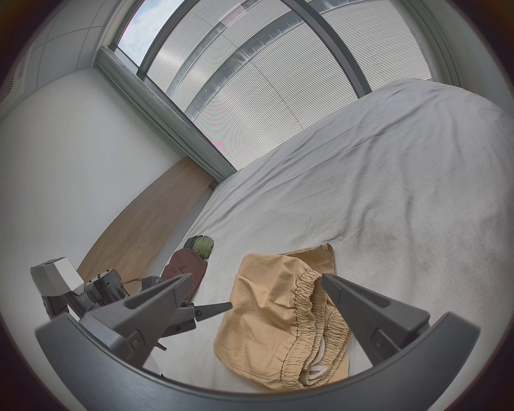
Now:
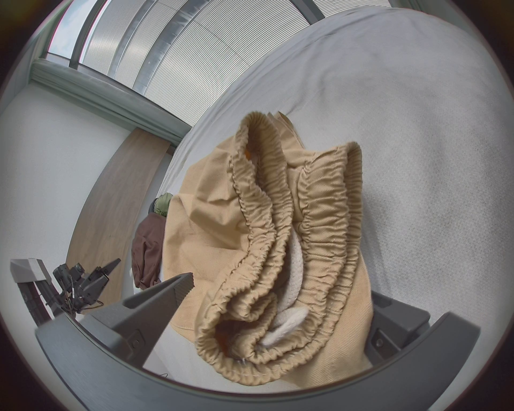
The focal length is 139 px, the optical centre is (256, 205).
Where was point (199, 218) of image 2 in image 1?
[266, 310]
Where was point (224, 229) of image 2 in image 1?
[282, 320]
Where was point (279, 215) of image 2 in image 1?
[318, 326]
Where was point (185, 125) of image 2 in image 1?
[230, 166]
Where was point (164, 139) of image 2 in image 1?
[209, 174]
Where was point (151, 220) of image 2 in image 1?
[188, 256]
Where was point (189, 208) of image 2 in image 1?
[262, 302]
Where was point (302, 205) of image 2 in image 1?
[328, 325]
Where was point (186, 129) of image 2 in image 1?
[230, 171]
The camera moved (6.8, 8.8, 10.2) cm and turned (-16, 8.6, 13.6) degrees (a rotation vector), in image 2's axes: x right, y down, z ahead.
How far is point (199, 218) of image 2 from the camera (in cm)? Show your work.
Same point in image 1: (266, 310)
Lens distortion: too large to triangulate
Depth by eye ≈ 11.4 cm
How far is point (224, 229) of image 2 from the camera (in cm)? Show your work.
Same point in image 1: (282, 320)
Lens distortion: too large to triangulate
Depth by eye ≈ 10.7 cm
